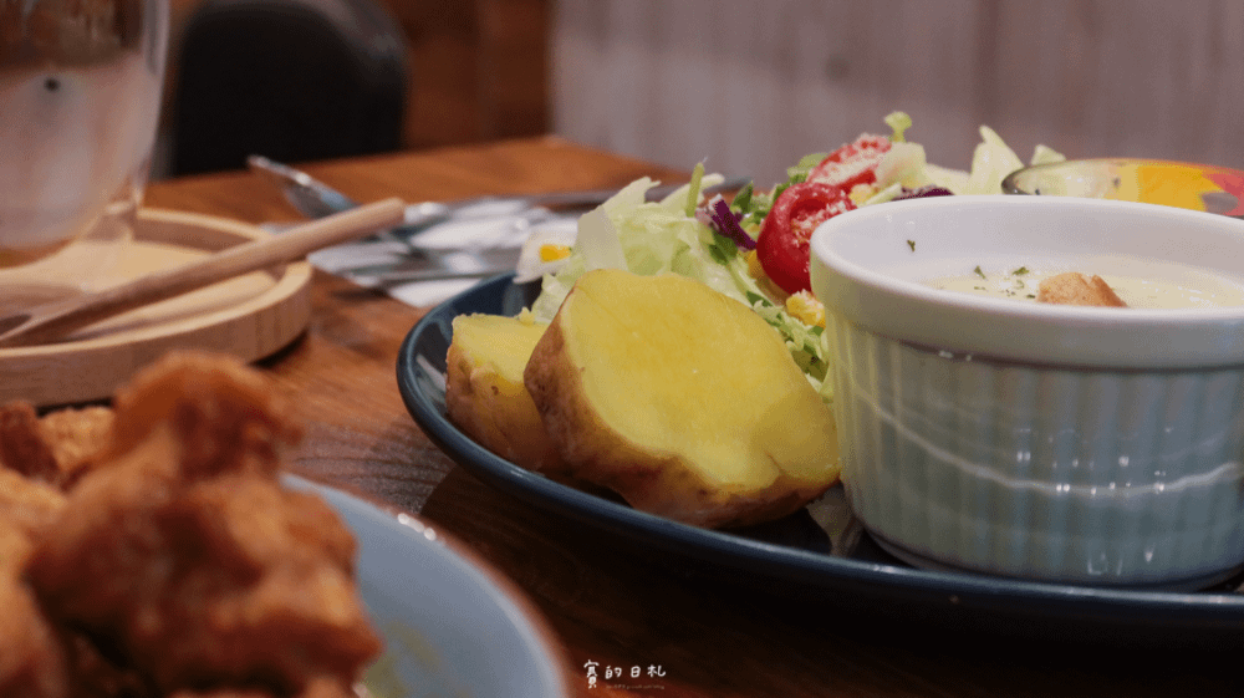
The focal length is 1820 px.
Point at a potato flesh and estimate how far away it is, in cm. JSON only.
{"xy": [679, 402], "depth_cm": 36.6}
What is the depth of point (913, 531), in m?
0.35
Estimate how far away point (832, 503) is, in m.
0.38
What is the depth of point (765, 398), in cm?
37.3
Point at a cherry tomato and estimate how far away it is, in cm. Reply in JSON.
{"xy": [796, 230], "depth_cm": 45.7}
